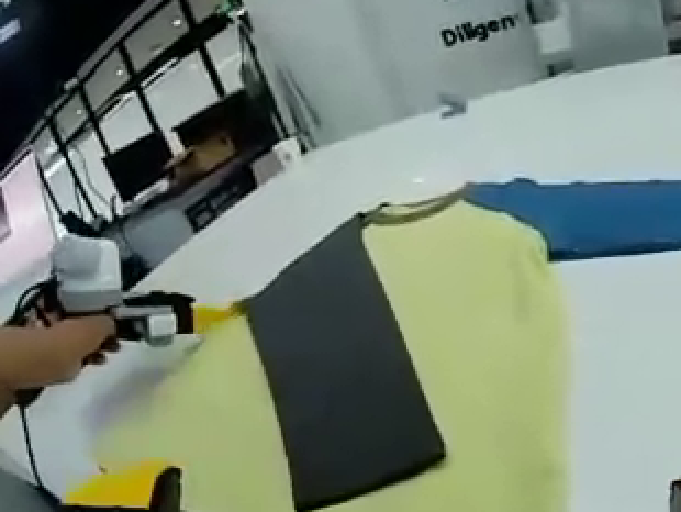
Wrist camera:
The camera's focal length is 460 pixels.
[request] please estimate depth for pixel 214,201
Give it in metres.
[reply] Somewhere near 2.620 metres.
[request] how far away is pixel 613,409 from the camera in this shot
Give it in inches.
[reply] Maybe 7.5 inches.
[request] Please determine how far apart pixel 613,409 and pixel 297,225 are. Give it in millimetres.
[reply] Estimated: 595 millimetres.
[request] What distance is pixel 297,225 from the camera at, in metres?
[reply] Maybe 0.737 metres.
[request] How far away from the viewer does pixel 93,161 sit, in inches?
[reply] Maybe 204.9 inches.
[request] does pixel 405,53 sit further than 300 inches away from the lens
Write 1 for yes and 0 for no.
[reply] 0
